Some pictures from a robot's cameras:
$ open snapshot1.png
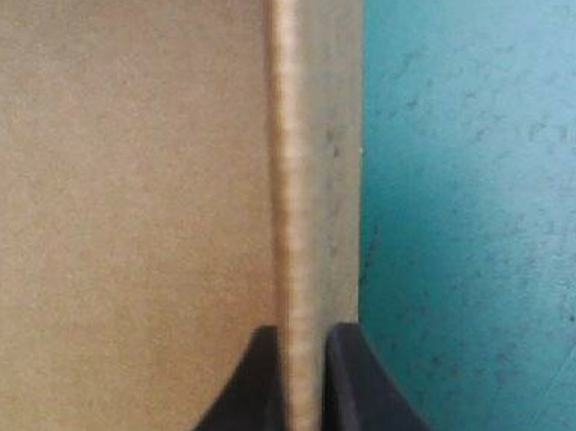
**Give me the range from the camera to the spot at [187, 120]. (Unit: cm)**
18.6 cm

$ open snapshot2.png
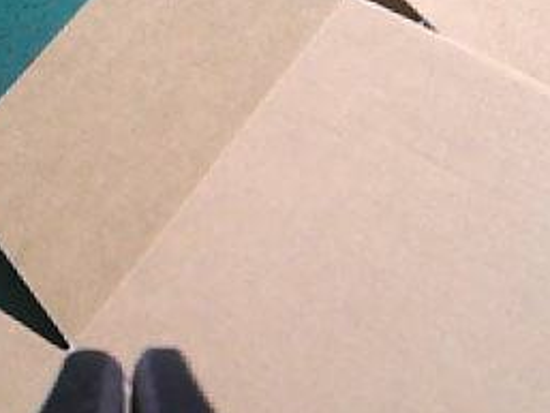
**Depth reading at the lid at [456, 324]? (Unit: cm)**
32.9 cm

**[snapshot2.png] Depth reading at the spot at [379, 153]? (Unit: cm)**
36.0 cm

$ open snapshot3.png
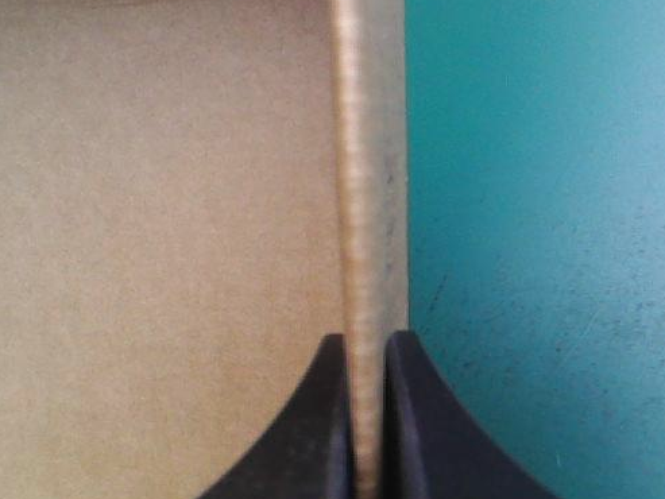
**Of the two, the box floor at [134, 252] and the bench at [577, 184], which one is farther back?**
The bench

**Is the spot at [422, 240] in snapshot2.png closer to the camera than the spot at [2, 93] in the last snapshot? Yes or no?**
No

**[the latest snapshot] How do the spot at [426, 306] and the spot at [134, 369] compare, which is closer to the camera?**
The spot at [134, 369]

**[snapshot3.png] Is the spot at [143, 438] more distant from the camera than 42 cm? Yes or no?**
No

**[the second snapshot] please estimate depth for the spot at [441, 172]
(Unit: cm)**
35.6 cm

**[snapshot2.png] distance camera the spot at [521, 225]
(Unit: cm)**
34.6 cm

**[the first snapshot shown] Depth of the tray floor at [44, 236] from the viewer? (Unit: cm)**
19.8 cm

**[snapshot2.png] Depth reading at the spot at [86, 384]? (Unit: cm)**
10.7 cm

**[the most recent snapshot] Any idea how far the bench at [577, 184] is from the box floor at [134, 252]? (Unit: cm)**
28.3 cm

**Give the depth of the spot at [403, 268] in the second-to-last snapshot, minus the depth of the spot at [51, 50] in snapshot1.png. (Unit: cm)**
14.8 cm

